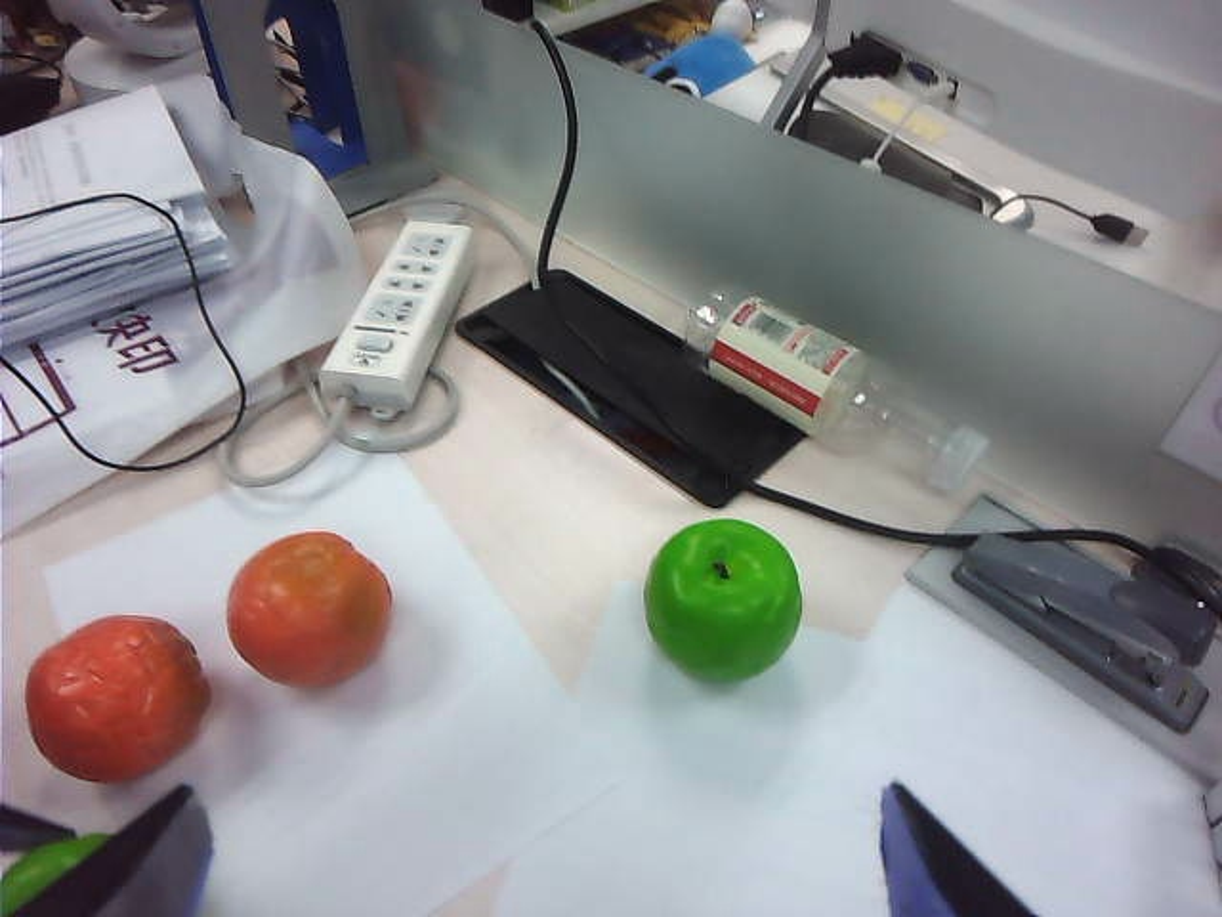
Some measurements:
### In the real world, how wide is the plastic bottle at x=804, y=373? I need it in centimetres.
About 6.2 centimetres, judging by the image.

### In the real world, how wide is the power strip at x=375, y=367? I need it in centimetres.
About 6.1 centimetres, judging by the image.

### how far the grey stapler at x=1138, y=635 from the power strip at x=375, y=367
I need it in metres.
The distance is about 0.467 metres.

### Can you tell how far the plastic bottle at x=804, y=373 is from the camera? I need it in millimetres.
553 millimetres or so.

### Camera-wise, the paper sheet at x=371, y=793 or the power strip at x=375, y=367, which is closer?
It looks like the paper sheet is nearer.

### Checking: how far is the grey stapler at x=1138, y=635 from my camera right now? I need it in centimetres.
Close to 43.9 centimetres.

